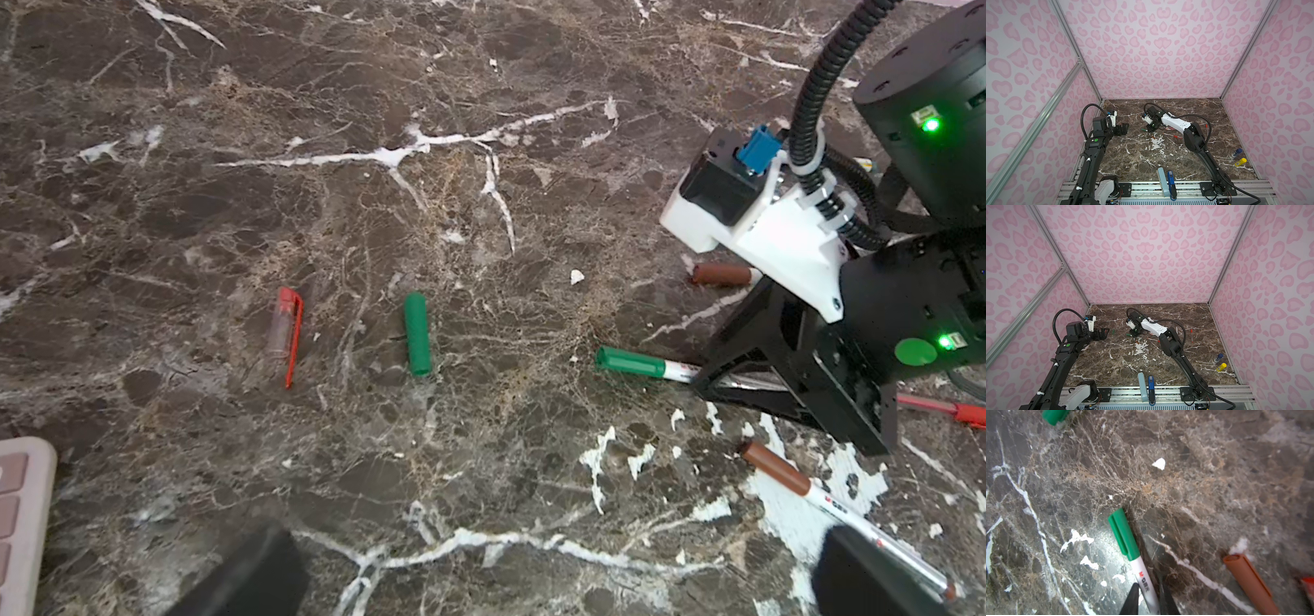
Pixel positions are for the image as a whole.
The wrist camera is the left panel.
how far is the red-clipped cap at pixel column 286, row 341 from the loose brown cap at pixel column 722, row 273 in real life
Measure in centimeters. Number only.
27.2
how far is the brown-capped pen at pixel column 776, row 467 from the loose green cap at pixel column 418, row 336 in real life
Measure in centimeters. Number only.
22.1
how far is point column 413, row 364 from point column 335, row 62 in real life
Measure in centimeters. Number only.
21.5
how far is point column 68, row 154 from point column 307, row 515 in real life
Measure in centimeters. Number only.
23.5
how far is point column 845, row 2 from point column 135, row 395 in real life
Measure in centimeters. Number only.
67.8
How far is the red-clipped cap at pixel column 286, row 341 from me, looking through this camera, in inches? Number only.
12.1
